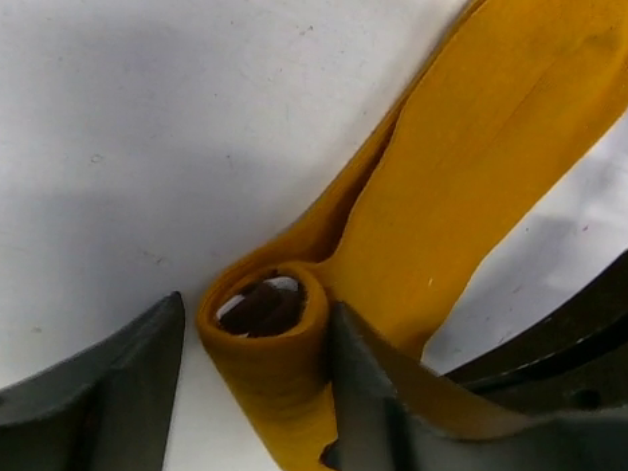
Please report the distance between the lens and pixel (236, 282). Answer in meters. 0.152 m.
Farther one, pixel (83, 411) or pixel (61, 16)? Pixel (61, 16).
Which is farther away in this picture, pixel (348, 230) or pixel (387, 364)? Pixel (348, 230).
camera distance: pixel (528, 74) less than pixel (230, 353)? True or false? False.
